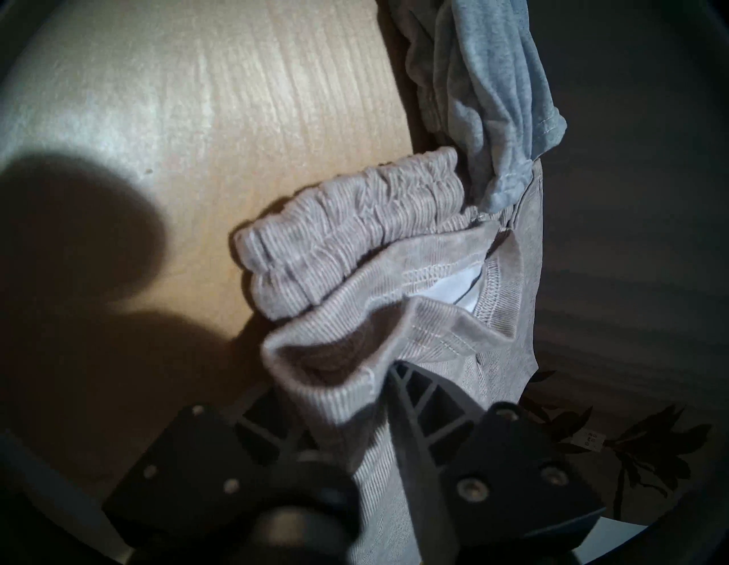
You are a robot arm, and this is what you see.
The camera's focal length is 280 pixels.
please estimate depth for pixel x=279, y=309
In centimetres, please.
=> Approximately 8.5 centimetres
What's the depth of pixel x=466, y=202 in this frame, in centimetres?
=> Approximately 13.5 centimetres
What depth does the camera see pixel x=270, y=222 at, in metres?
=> Approximately 0.079 metres
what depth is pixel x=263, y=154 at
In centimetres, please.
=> Approximately 8.1 centimetres
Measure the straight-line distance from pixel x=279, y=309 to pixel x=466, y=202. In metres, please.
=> Approximately 0.105 metres
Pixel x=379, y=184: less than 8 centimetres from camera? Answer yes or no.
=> No
